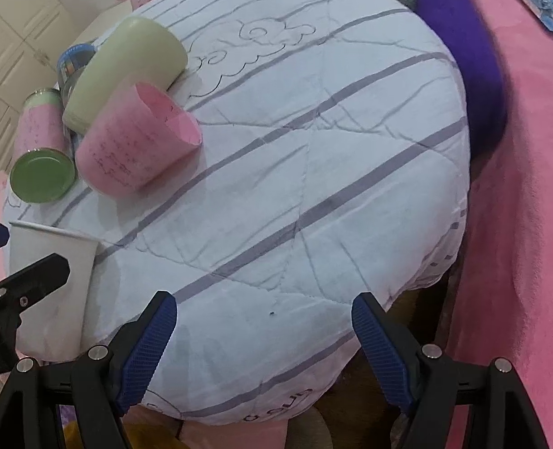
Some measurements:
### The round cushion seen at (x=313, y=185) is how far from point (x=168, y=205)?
About 9.0 centimeters.

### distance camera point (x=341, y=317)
It's roughly 13.0 centimeters from the lens.

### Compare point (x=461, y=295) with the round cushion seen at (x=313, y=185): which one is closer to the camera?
The round cushion seen at (x=313, y=185) is closer.

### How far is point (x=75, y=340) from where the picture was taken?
Around 14.4 centimeters.

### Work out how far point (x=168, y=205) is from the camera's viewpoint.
Somewhere near 16.8 centimeters.

